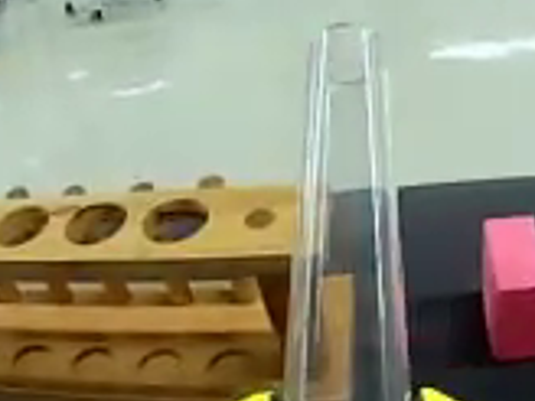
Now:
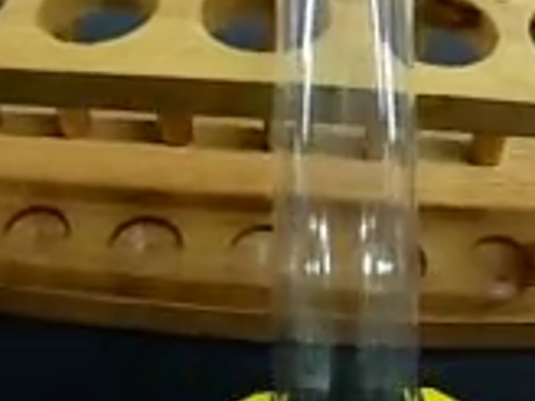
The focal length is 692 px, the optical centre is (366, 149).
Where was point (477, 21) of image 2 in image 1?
[125, 216]
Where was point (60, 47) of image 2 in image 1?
out of view
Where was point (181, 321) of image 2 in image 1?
out of view
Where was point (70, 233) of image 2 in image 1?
out of view
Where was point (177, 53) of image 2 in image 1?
out of view
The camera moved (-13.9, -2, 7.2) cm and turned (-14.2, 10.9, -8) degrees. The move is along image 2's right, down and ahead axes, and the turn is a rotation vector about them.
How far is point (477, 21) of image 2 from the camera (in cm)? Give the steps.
In image 1: (125, 216)
Lens distortion: too large to triangulate
Depth by eye ≈ 12.5 cm
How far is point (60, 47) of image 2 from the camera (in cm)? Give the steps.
In image 1: out of view, so can't triangulate
Depth by eye ≈ 10.6 cm
